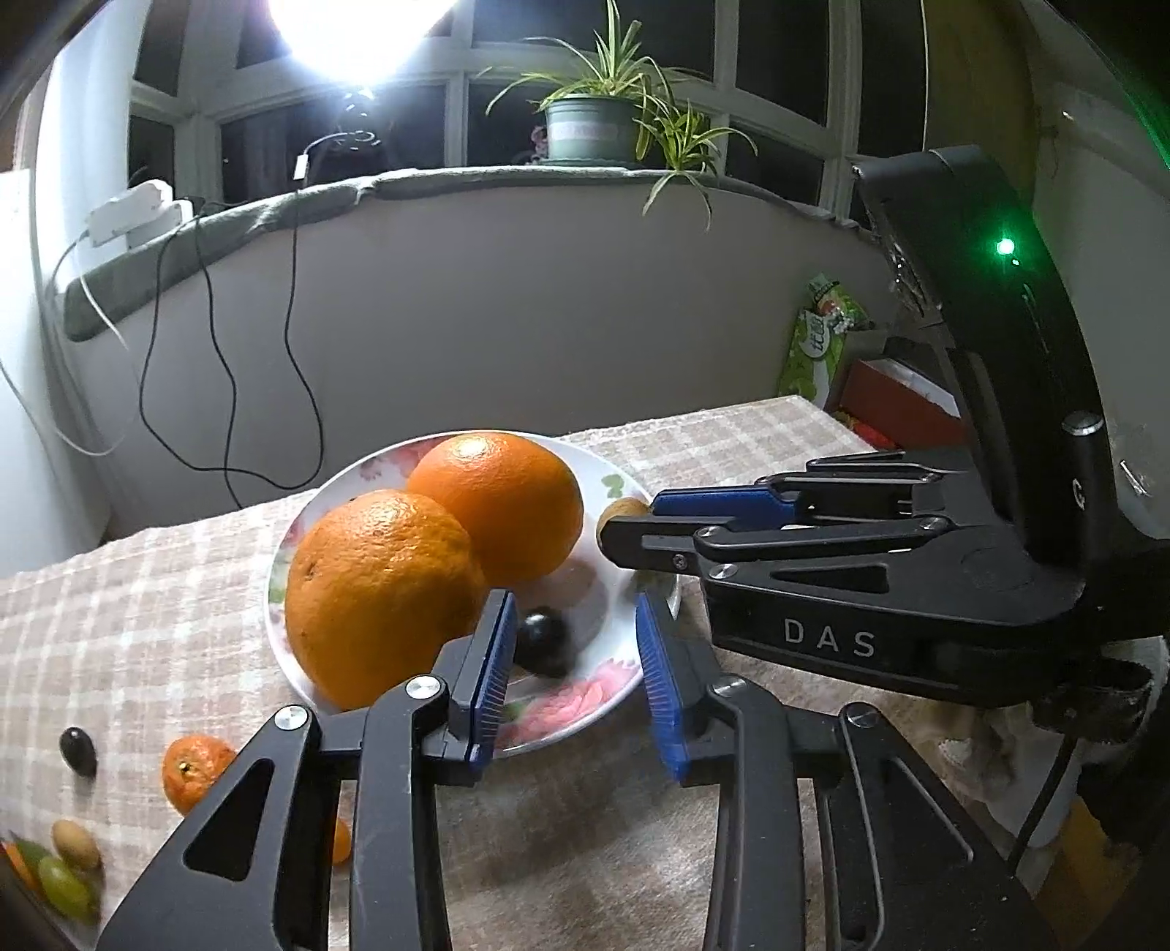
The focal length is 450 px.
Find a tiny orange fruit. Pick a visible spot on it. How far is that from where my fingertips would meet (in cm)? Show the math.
Where the fingertips would meet: at (576, 603), depth ~ 13.1 cm
Tiny orange fruit: at (513, 493), depth ~ 16.4 cm
Ahead = object depth - fingertip depth = 16.4 - 13.1 = 3.3 cm
Right of the fingertips ~ -2.3 cm
Down from the fingertips ~ -3.2 cm
Total distance = sqrt(ahead**2 + right**2 + down**2) = sqrt(3.3**2 + (-2.3)**2 + (-3.2)**2) = 5.1 cm
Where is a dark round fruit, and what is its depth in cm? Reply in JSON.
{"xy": [542, 635], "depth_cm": 15.5}
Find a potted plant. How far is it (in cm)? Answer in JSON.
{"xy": [591, 110], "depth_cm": 43.5}
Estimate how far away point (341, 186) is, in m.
0.346
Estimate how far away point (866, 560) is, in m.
0.074
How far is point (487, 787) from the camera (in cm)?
13.0
